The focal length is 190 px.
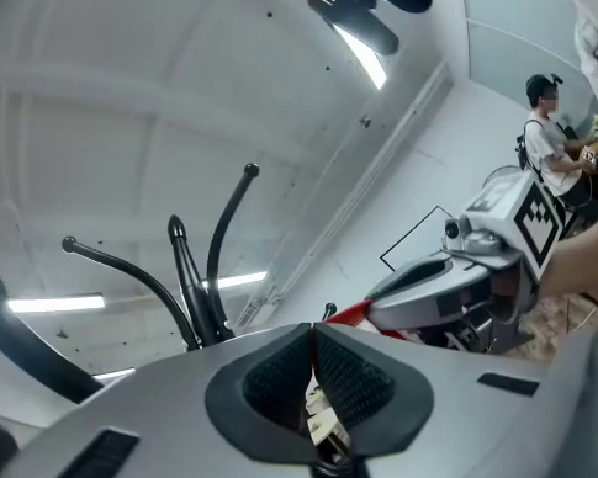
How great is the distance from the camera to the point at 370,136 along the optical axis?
2829 mm

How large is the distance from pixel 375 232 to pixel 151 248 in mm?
3513

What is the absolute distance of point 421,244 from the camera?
71.19 inches

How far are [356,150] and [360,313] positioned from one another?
341.3cm

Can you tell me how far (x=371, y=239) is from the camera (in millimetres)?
3083

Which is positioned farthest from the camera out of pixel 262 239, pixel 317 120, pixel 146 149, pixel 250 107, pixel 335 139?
pixel 262 239

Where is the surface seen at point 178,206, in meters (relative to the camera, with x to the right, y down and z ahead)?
(-1.618, -0.429, 2.250)

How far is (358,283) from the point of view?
10.531 feet

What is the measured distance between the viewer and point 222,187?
8.246ft

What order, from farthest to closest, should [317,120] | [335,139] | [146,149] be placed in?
[335,139]
[317,120]
[146,149]

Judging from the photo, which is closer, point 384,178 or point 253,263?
point 384,178

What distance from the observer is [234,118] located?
1.984 m

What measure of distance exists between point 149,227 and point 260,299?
8.782 feet

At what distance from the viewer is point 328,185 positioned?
345.8cm

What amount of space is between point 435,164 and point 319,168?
78.32 inches

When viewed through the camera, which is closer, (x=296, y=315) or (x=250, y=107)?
(x=250, y=107)

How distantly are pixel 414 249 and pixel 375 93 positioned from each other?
1879 millimetres

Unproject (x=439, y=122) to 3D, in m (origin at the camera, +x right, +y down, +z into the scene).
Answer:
(2.255, -1.897, 2.242)

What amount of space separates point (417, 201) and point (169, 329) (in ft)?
17.550

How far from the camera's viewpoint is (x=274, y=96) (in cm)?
203.7

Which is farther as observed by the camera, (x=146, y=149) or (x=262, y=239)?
(x=262, y=239)

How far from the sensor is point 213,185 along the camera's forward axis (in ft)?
7.900

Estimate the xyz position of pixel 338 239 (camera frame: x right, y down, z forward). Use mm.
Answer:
(763, 13, 3547)
